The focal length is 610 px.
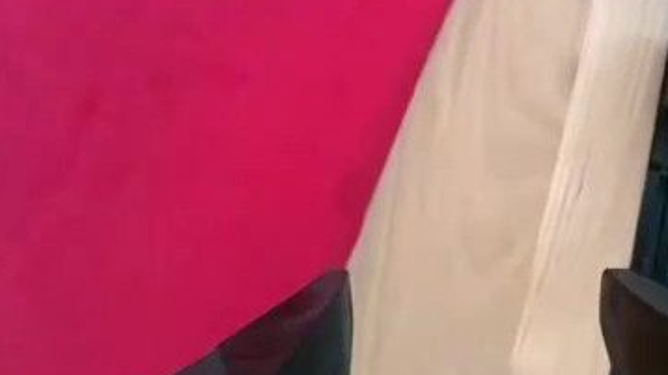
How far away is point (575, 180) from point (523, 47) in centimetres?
5.8

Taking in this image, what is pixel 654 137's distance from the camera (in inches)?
9.96

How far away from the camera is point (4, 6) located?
0.579 feet

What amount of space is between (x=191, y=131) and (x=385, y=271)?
7.6cm

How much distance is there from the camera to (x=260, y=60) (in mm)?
199

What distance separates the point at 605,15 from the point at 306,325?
23.2 centimetres

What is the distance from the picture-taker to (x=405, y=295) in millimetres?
204

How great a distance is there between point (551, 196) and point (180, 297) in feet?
0.465

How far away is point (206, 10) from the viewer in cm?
19.5

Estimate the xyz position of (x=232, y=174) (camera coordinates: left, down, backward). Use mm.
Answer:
(30, -4, -190)

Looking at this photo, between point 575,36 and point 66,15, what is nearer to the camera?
point 66,15

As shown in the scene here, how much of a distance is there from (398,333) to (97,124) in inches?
4.38

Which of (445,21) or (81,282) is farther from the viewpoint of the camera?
(445,21)

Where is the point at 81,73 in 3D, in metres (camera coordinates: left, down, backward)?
(0.069, -0.032, -0.180)

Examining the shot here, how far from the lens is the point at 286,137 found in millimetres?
198

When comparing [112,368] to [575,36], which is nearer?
[112,368]

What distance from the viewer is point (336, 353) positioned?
9.1 centimetres

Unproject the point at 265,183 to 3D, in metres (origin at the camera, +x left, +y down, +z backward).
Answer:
(0.020, -0.001, -0.193)

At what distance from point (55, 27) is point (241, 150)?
0.060 metres

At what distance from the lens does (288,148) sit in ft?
0.647

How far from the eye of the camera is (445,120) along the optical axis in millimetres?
219
